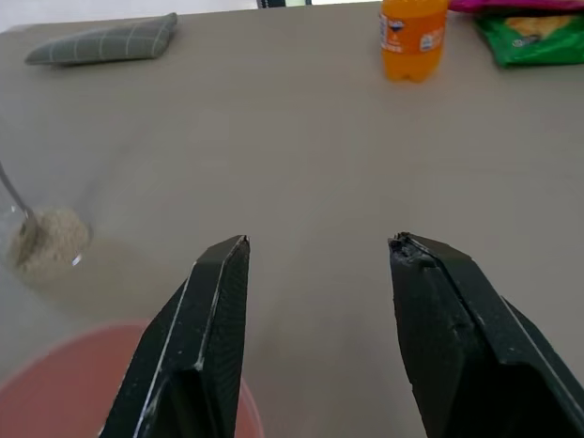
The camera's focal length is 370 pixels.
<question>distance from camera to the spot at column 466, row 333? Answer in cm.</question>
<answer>6.1 centimeters</answer>
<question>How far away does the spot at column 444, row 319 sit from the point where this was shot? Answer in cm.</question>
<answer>6.4 centimeters</answer>
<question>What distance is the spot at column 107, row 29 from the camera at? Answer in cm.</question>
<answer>57.9 centimeters</answer>
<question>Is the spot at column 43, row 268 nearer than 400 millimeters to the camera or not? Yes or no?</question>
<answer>yes</answer>
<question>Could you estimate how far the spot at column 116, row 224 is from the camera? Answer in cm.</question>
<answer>30.9 centimeters</answer>
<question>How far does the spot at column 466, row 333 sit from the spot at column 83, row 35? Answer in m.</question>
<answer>0.703 meters</answer>
